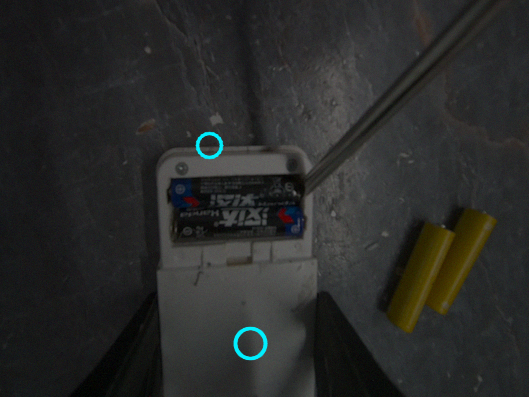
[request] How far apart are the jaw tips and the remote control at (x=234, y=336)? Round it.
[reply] About 1 centimetre
